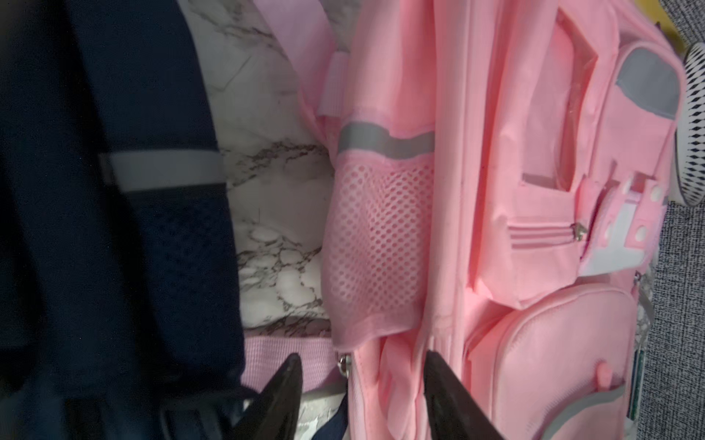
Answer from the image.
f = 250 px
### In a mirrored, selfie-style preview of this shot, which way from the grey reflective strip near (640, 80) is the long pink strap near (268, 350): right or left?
right

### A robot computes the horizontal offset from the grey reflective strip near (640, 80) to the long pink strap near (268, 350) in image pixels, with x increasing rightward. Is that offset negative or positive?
negative

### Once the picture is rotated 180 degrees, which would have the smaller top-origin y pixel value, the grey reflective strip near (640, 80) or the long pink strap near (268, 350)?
the long pink strap

